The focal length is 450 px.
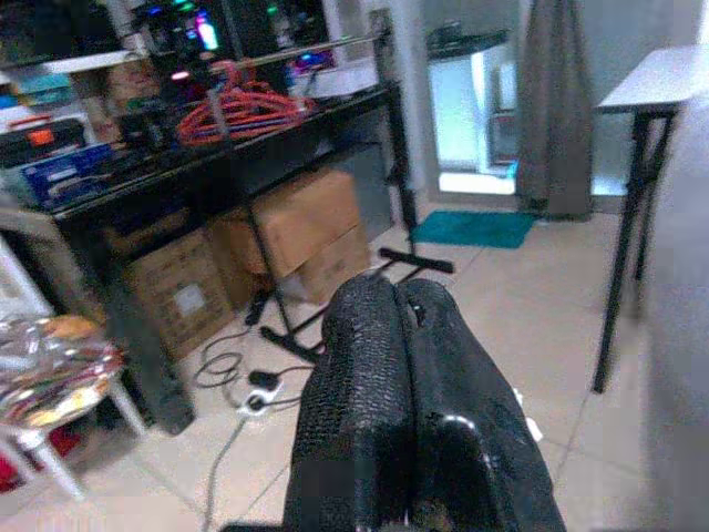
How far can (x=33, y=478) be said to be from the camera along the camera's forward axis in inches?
46.79

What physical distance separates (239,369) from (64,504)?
531 mm

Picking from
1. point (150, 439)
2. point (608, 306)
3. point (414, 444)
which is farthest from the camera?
point (150, 439)

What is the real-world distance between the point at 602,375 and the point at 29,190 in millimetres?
1523

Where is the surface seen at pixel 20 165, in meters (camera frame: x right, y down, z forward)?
(-0.932, -0.267, 1.240)

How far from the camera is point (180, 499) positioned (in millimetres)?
1059

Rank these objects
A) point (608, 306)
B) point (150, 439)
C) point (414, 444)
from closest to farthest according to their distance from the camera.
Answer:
1. point (414, 444)
2. point (608, 306)
3. point (150, 439)

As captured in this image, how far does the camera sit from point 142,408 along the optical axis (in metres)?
1.274

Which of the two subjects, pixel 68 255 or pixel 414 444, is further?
pixel 68 255

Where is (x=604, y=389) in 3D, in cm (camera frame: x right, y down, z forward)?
(58.5, 30.3, 109.4)

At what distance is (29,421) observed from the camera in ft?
3.298

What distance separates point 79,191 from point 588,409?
1.319 metres

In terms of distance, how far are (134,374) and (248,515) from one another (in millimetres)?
458

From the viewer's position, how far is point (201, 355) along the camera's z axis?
4.991 ft

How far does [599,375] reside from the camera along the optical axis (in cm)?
106.8

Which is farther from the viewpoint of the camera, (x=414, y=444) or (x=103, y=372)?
(x=103, y=372)

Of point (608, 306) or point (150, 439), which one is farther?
point (150, 439)

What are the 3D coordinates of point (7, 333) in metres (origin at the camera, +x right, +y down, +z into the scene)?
(-0.828, 0.163, 1.059)

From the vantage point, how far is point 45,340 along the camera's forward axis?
100.8 cm

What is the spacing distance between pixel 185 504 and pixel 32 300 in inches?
27.07

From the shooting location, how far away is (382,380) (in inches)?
2.46

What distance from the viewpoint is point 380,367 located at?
0.211 feet

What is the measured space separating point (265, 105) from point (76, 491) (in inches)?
41.51
